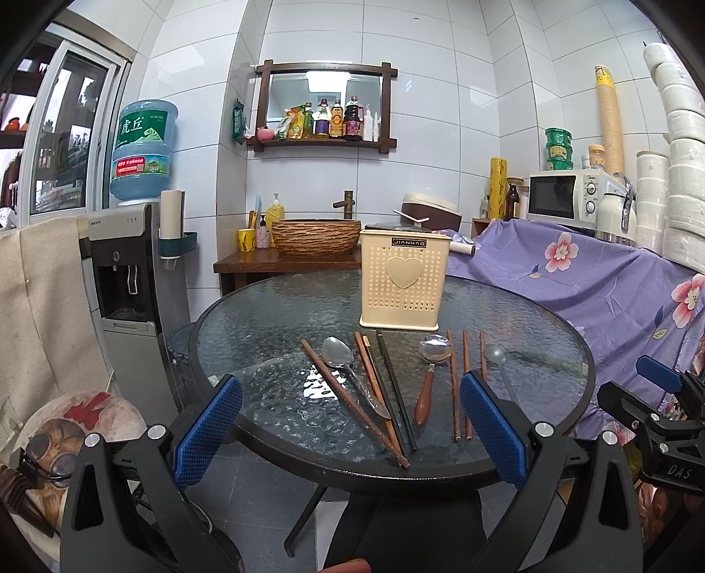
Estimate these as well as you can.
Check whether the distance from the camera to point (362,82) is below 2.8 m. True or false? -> true
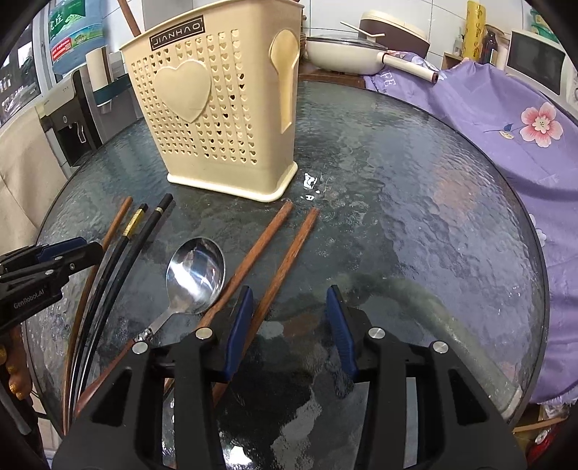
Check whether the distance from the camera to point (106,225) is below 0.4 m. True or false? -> true
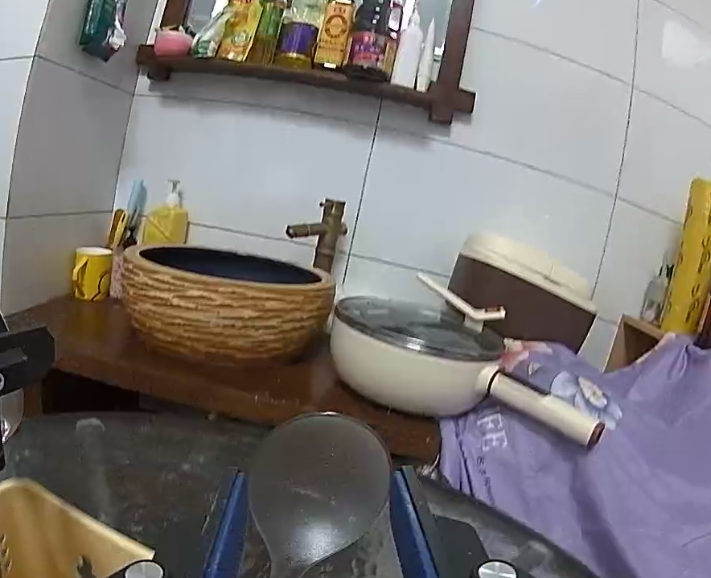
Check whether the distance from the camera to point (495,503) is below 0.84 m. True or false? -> true
